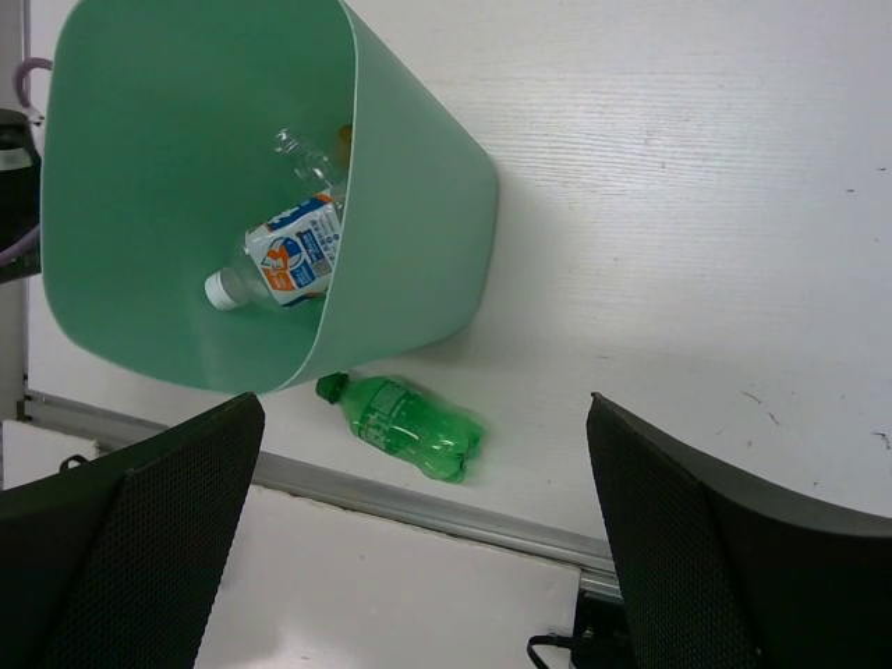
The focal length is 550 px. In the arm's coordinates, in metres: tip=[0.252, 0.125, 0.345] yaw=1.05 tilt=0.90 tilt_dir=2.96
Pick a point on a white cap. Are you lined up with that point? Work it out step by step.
White cap: pixel (215, 286)
Going straight down, the gripper lands at: (594, 343)
Offset right in the picture ≈ -0.255 m
Offset up in the picture ≈ 0.044 m
Picture right, in the arm's axes = (cos(yaw), sin(yaw)) = (cos(1.05), sin(1.05)) = (0.498, 0.867)
Picture up, in the arm's axes = (-sin(yaw), cos(yaw)) = (-0.867, 0.498)
Move = offset right × picture right + offset up × picture up = -0.255 × (0.498, 0.867) + 0.044 × (-0.867, 0.498) = (-0.165, -0.199) m
New position = tip + move = (0.252, 0.125) + (-0.165, -0.199) = (0.087, -0.074) m
Length of the move = √((-0.165)² + (-0.199)²) = 0.259 m
Lined up (within 0.02 m)? 0.259 ≥ 0.02, so no
